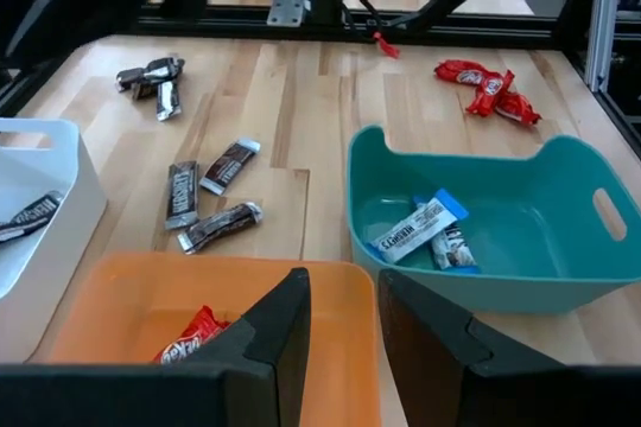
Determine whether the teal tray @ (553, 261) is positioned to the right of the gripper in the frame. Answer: yep
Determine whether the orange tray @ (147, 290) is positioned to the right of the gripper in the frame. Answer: nope
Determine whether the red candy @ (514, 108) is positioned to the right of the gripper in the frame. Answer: yep
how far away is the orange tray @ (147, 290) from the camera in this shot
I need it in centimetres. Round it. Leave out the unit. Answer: 29
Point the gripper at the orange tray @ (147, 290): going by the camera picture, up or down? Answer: down
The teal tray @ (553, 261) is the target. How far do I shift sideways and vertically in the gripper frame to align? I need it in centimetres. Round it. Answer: right: 20 and down: 9
